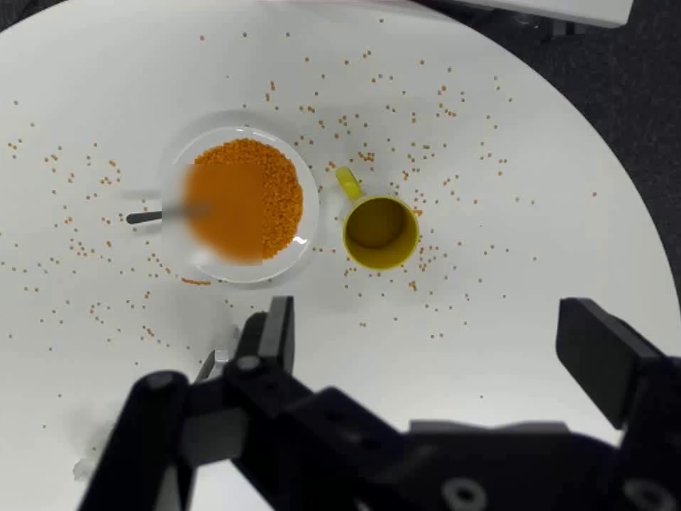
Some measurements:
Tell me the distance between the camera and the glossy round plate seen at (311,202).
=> 0.583m
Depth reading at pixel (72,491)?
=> 0.681m
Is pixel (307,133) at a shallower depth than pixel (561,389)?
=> yes
